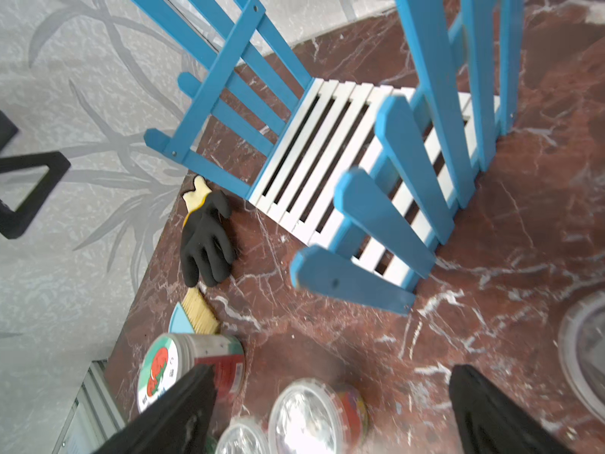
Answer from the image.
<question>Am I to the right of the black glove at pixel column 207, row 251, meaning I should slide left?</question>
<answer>Yes.</answer>
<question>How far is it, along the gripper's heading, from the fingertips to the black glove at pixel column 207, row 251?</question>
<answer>11.4 in.</answer>
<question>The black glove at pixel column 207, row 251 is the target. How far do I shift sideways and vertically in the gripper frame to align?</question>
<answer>8.0 in to the left, 5.0 in down.</answer>
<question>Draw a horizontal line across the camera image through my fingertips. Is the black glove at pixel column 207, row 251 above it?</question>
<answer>Yes.</answer>
